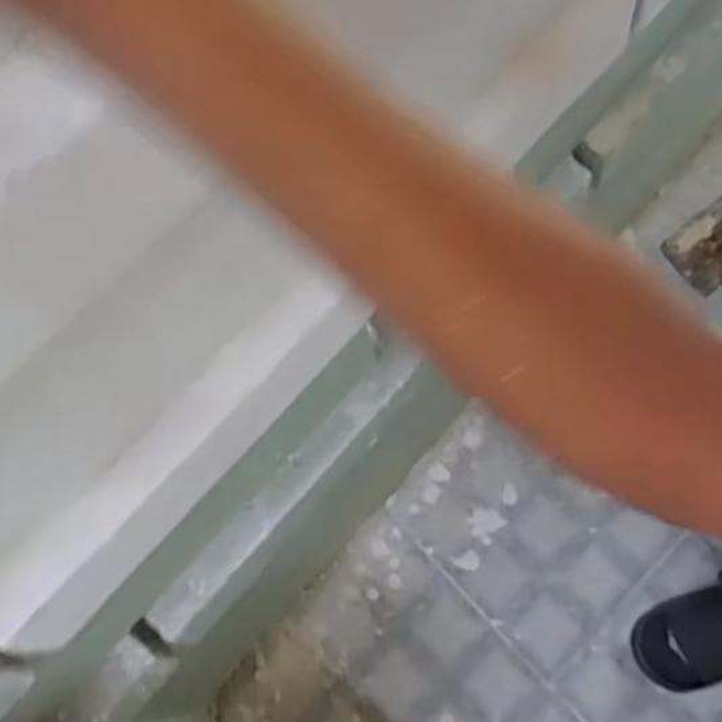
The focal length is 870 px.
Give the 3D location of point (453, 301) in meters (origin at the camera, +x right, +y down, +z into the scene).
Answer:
(0.024, -0.015, 0.221)

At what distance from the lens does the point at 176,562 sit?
814 millimetres

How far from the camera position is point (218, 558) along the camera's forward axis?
0.815 meters

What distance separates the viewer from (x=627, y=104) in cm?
88.6

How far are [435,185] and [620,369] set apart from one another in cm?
7.5

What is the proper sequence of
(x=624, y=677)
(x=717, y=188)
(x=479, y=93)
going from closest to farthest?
(x=479, y=93) < (x=624, y=677) < (x=717, y=188)

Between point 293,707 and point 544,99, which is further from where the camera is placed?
point 293,707

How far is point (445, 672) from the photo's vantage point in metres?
1.260

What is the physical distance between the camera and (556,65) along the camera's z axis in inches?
23.94

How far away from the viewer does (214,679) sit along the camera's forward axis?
4.135 feet

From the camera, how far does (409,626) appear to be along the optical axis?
1.282 metres

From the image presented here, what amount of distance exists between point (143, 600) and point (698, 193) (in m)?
1.131

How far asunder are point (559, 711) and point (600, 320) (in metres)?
1.117

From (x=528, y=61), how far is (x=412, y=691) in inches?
37.23

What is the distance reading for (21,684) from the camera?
0.585 metres

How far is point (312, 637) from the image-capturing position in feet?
4.242

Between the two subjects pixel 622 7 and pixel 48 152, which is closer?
pixel 48 152

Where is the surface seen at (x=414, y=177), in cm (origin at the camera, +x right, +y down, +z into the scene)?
(1.3, -4.6, 21.3)

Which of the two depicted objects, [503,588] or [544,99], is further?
[503,588]

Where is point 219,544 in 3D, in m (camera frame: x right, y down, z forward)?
(-0.126, 0.165, 0.819)

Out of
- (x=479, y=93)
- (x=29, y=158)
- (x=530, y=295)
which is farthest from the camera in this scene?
(x=479, y=93)

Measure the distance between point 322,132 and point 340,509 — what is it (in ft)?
3.791

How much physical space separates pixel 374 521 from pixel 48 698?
0.635 meters
